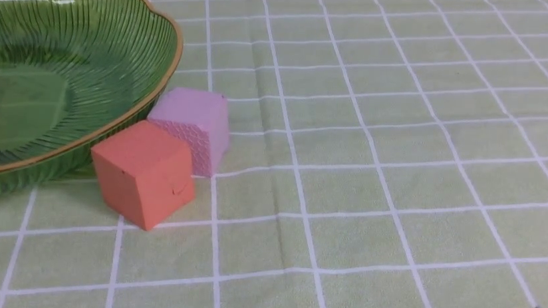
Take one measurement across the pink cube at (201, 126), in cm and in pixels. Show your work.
Real size ≈ 4.9 cm
Edge pixels: (170, 90), (224, 153)
Size in the image = √((224 - 170)² + (153 - 90)²) = 83 px
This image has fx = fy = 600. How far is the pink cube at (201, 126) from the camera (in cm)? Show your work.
Distance = focal length · real size / size in the image = 600 · 4.9 / 83 = 35.4 cm
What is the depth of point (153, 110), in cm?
34.7
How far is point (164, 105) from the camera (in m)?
0.351
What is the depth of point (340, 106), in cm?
43.0
